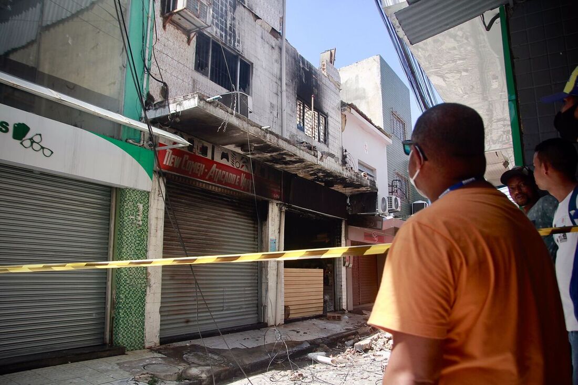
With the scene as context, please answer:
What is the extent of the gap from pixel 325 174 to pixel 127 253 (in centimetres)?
695

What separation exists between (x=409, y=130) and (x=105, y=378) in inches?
882

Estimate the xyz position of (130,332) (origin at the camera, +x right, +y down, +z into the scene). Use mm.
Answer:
(-2886, 2561, 7145)

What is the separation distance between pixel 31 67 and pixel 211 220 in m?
4.86

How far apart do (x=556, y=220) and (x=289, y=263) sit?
1193 centimetres

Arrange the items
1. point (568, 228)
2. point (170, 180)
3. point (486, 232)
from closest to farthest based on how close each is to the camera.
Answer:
1. point (486, 232)
2. point (568, 228)
3. point (170, 180)

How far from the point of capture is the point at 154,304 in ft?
25.2

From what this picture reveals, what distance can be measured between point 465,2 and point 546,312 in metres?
3.98

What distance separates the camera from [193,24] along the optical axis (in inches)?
357

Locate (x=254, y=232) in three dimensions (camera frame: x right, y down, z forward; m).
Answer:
(-1.00, 1.13, 11.20)

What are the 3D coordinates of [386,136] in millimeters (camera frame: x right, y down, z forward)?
(4924, -2838, 19703)

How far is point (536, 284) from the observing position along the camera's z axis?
1.15m

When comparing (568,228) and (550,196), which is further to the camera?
(550,196)

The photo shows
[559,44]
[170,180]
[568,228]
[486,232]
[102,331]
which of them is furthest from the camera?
[170,180]

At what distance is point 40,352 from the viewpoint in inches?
243

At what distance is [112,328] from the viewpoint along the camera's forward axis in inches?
279

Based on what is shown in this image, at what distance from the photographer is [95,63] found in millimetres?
7781

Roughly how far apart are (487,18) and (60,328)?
7.77 m

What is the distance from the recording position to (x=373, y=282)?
18.8 meters

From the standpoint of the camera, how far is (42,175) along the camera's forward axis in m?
6.46

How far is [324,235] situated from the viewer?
1530 centimetres

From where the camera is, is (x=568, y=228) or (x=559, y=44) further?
(x=559, y=44)

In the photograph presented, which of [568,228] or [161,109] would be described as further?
[161,109]
